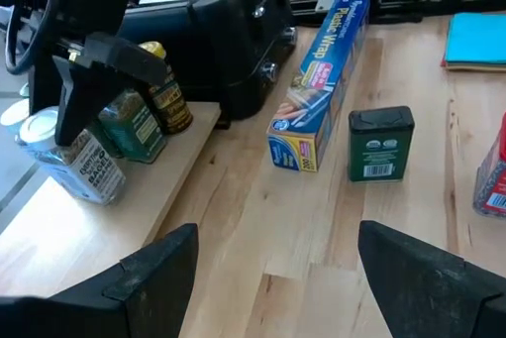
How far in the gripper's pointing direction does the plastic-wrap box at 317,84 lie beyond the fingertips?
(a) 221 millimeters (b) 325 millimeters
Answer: b
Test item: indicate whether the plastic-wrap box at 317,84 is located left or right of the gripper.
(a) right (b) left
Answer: a
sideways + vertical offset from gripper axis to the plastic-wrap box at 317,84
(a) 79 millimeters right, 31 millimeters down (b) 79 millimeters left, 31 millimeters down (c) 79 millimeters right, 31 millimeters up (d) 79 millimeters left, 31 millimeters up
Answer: c
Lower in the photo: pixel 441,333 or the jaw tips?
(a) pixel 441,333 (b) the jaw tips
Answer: a
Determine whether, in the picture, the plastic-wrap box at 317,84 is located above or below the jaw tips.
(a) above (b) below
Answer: a
